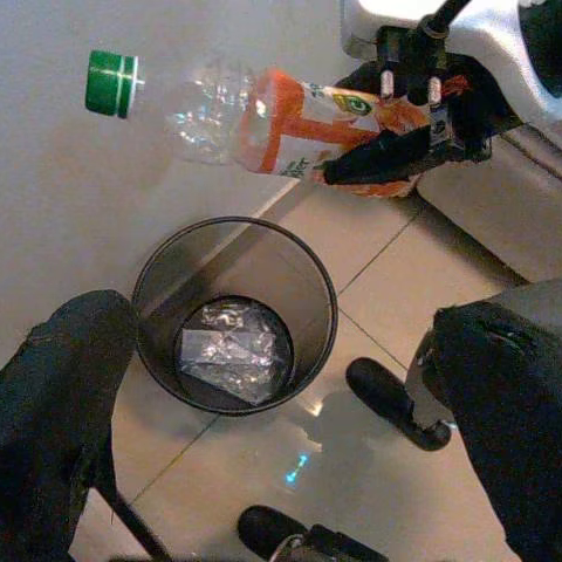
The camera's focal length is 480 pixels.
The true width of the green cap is 2.1 cm.
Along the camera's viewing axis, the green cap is 21.6 cm out.
